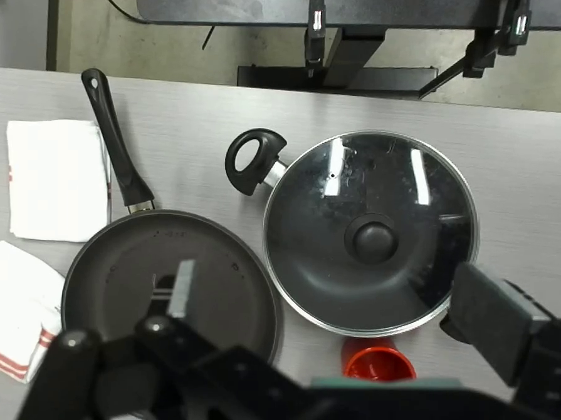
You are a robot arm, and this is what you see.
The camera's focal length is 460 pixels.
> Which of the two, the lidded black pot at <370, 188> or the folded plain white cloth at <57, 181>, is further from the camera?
I'd go with the folded plain white cloth.
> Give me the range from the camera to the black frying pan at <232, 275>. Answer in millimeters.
I'd estimate 677 millimeters.
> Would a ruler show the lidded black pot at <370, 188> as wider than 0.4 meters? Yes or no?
No
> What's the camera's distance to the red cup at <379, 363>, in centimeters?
I'd estimate 63.5 centimeters.
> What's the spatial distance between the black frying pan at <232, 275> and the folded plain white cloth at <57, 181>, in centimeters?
About 29.7 centimeters apart.
